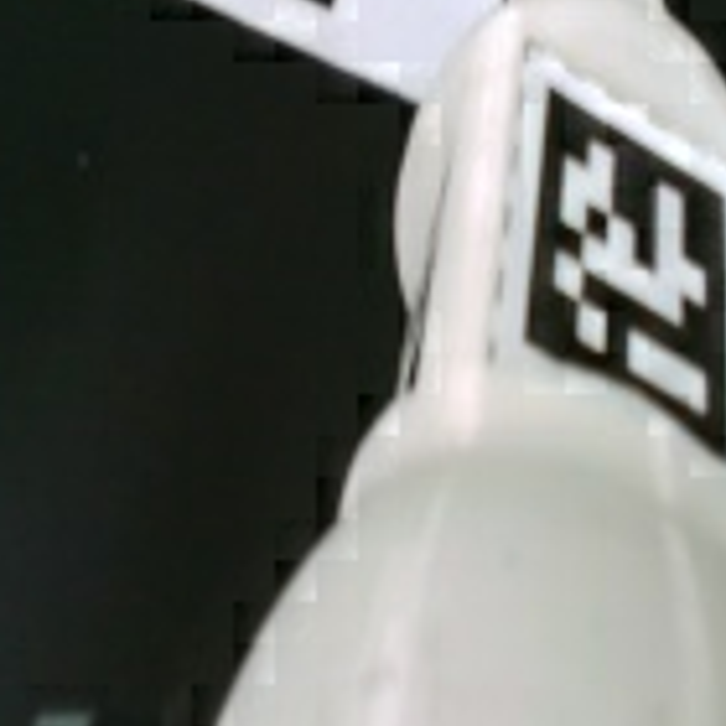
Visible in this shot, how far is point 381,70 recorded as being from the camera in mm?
243

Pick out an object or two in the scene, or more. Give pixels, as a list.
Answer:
- bulb [536, 552]

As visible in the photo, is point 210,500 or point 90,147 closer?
point 210,500

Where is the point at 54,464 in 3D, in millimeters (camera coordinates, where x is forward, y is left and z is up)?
(207, 74, -14)

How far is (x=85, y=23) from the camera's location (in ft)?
0.803

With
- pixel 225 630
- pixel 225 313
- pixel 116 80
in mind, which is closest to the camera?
pixel 225 630

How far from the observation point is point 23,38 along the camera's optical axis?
0.243 metres

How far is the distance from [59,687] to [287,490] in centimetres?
5.5

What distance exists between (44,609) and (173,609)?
2.8 centimetres

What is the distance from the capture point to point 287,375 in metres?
0.215

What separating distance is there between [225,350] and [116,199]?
40 mm

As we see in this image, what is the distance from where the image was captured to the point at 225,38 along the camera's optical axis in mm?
245

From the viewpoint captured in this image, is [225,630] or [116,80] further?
[116,80]

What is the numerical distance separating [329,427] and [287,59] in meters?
0.069

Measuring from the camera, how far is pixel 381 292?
0.223m

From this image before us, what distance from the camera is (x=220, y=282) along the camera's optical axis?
8.76 inches

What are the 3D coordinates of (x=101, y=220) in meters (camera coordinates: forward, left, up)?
(0.227, 0.069, 0.021)

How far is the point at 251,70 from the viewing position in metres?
0.243
